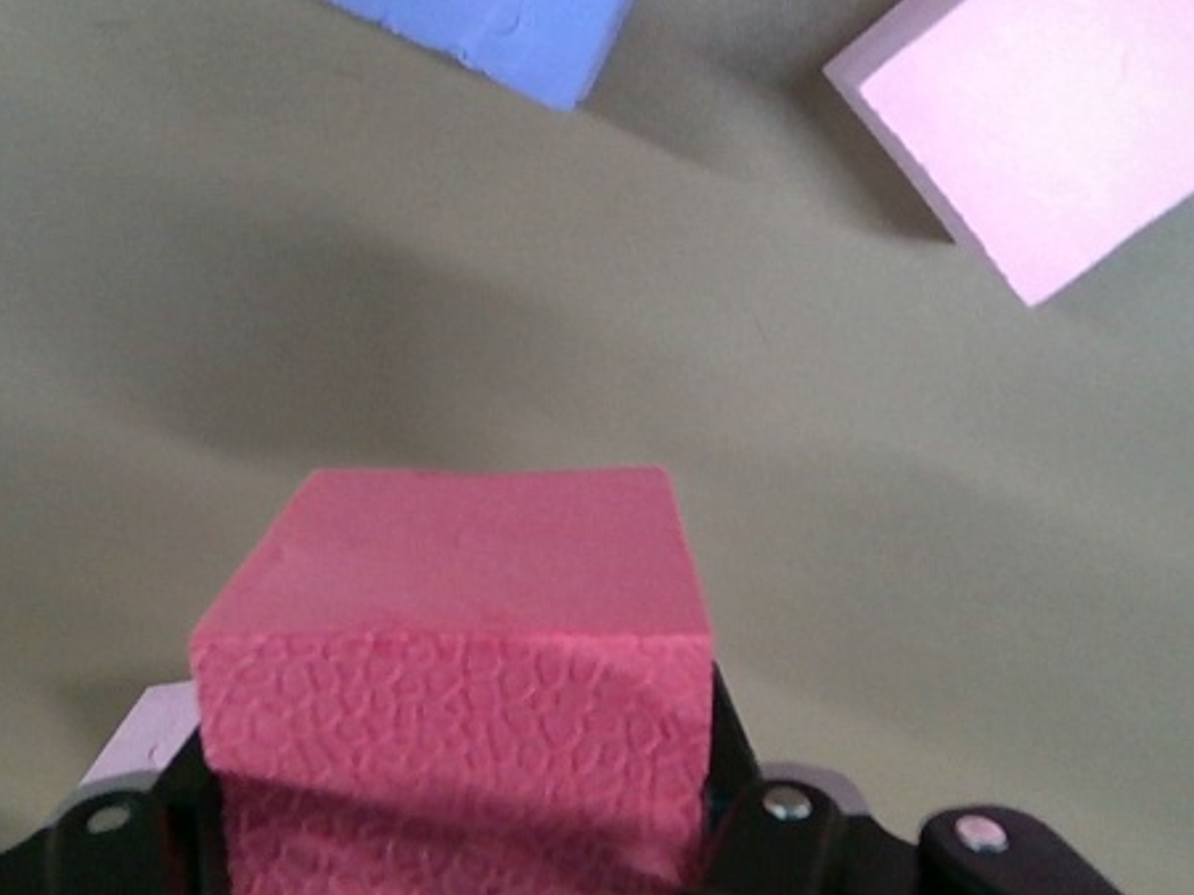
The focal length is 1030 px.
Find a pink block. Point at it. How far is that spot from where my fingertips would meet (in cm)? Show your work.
Where the fingertips would meet: pixel (478, 700), depth ≈ 16.4 cm
Pink block: pixel (454, 668), depth ≈ 11.1 cm
Ahead = object depth - fingertip depth = 11.1 - 16.4 = -5.3 cm
Right of the fingertips ≈ 0.1 cm
Down from the fingertips ≈ -2.3 cm
Distance = √(ahead² + right² + down²) = √((-5.3)² + 0.1² + (-2.3)²) = 5.8 cm
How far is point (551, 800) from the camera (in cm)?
11.4
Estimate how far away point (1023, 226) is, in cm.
20.6
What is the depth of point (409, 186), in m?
0.28
